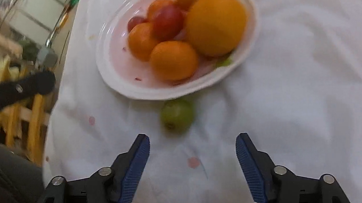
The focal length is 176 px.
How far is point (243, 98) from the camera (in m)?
0.15
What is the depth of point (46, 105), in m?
1.12
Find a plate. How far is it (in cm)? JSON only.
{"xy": [109, 71], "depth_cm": 17.8}
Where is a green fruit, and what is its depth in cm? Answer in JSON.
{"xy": [176, 115], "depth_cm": 14.4}
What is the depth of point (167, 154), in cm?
15.2
